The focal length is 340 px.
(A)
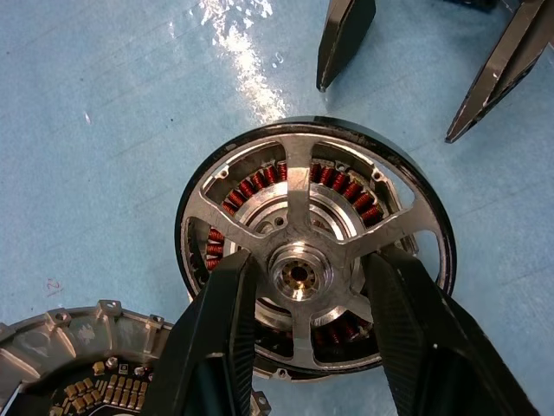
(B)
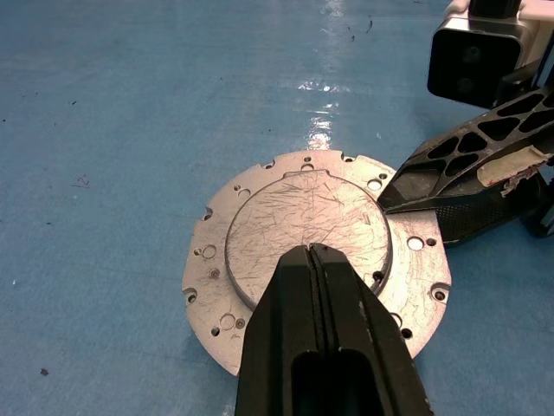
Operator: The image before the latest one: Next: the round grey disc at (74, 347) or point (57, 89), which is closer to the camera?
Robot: The round grey disc at (74, 347)
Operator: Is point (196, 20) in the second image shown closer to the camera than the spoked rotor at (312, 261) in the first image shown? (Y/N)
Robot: N
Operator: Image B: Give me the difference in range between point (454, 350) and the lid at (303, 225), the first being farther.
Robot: 0.025 m
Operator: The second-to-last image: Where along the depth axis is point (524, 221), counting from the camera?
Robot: 0.164 m
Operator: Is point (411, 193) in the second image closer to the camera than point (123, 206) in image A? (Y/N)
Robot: Y
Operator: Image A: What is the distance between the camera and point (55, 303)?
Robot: 0.216 m
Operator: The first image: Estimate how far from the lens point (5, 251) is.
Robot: 0.227 m
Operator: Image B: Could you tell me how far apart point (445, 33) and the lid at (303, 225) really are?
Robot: 0.125 m
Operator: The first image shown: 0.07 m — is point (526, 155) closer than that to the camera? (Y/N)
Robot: N
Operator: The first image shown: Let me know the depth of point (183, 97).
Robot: 0.213 m
